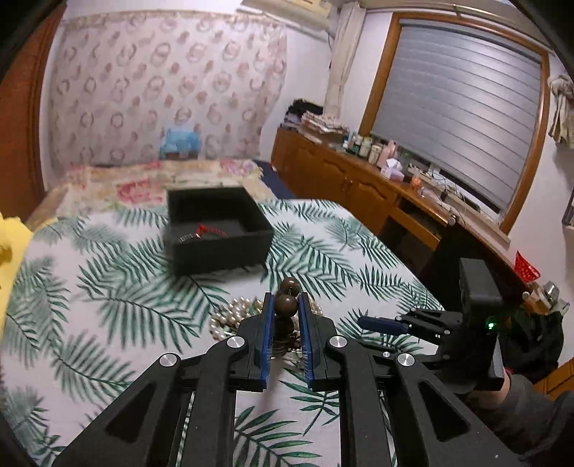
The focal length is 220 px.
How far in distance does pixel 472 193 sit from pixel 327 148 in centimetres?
118.0

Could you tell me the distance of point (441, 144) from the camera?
4.081ft

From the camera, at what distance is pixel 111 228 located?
10.65 inches

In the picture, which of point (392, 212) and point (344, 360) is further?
point (392, 212)

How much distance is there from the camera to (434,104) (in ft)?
3.875

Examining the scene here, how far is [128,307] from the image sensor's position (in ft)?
0.629

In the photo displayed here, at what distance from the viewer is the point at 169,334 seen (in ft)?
0.618

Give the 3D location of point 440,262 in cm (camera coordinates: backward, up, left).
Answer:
(-71.2, -6.9, -59.8)

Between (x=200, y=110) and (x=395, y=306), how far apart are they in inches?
83.06

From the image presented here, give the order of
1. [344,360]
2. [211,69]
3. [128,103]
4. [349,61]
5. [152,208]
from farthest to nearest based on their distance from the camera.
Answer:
[349,61] > [211,69] > [128,103] > [152,208] > [344,360]

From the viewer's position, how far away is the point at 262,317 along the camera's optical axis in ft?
0.329

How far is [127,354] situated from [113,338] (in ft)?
0.082

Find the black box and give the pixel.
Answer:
[219,234]

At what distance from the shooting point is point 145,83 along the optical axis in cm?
119.1

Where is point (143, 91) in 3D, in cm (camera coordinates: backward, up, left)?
(-123.1, 129.2, 121.5)

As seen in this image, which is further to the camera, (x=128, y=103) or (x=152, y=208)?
(x=128, y=103)

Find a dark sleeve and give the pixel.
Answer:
[520,399]

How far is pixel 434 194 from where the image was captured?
1275 millimetres

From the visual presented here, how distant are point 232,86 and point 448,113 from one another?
186.2cm
